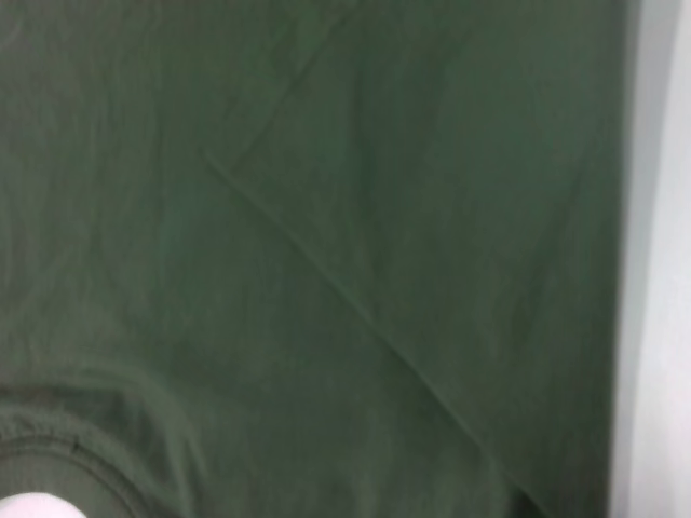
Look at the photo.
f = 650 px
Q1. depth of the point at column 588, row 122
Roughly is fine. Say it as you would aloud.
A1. Eight inches

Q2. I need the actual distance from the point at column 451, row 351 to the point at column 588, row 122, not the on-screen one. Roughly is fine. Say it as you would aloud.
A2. Three inches

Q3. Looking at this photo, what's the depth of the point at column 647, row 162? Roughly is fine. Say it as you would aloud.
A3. Eight inches

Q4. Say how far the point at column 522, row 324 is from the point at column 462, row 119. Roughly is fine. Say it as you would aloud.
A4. Three inches

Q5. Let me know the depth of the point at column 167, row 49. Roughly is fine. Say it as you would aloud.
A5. Twelve inches

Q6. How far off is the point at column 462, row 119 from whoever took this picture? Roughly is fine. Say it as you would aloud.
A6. Nine inches

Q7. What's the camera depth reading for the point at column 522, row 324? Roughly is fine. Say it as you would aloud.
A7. Eight inches

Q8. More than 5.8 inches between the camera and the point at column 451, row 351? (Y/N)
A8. Y

